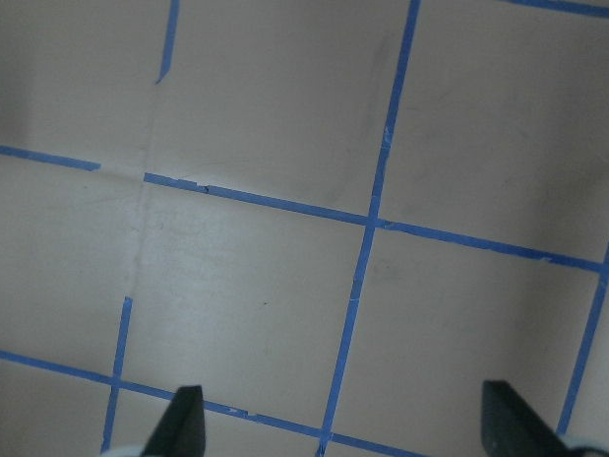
Operator: Please tell me the depth of the spot at (165, 272) as seen from the camera.
[A] 33.4 in
[B] 20.0 in
[C] 12.0 in
Robot: B
Operator: Would you say the spot at (409, 327) sits under 13 in away from the camera?
[A] Yes
[B] No
Robot: B
Operator: Please estimate how far the spot at (506, 180) lies from the spot at (165, 272).
[A] 63.9 in
[B] 30.6 in
[C] 133.4 in
[D] 14.6 in
Robot: D
Operator: Could you estimate how far the spot at (506, 180) is from the camera?
[A] 35.8 in
[B] 18.0 in
Robot: B
Operator: how far between the spot at (409, 327) and the spot at (300, 66)
[A] 22.5 in
[B] 43.6 in
[C] 11.6 in
Robot: C
